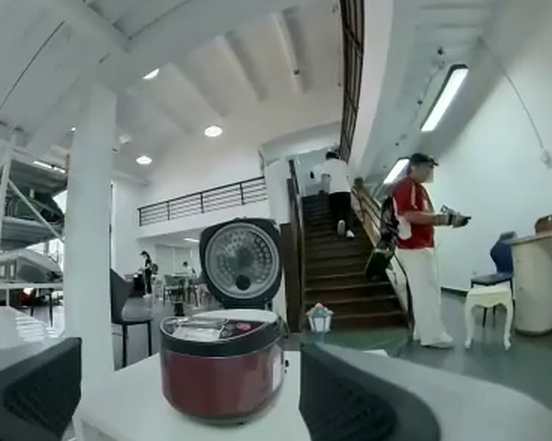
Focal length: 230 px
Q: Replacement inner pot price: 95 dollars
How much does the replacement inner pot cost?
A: The replacement inner pot costs 95 dollars.
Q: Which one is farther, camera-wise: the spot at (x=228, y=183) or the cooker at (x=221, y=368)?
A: The spot at (x=228, y=183).
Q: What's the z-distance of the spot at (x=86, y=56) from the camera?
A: 1.18 metres.
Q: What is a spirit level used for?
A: A spirit level is used to check whether a surface is perfectly horizontal or vertical.
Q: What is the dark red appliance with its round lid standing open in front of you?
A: A rice cooker
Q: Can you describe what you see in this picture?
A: A kitchen appliance with a raised lid sits on a white table between my gripper's fingers, in a large white hall with a staircase and a few people in the background.
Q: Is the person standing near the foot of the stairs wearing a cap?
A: Yes, a dark cap.
